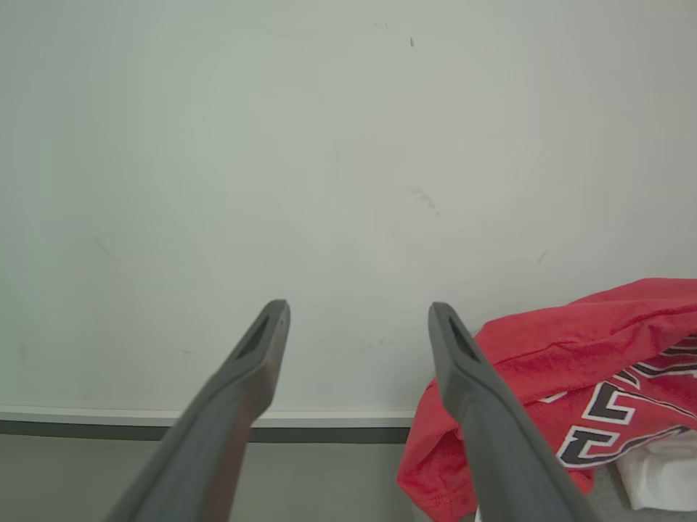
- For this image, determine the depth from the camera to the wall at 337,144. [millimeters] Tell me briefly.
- Roughly 421 mm.
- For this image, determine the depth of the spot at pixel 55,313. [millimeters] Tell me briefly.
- Roughly 533 mm.
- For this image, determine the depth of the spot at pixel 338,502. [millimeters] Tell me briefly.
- Roughly 511 mm.
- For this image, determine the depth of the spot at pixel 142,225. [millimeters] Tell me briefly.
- Roughly 471 mm.
